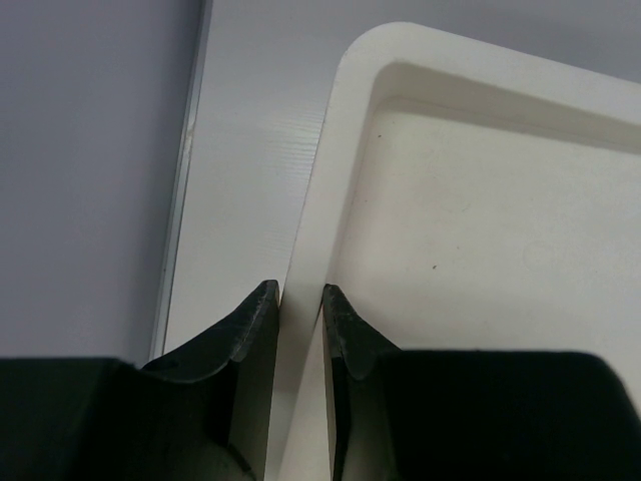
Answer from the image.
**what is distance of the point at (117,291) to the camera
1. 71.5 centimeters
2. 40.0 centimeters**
2

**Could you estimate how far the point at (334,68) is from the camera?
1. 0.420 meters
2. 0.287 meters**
1

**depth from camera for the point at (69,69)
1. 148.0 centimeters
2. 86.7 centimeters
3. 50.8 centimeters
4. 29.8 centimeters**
4

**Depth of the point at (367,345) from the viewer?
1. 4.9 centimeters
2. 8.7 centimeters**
2

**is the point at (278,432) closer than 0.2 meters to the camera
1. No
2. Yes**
2

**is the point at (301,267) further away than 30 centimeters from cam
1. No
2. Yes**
1

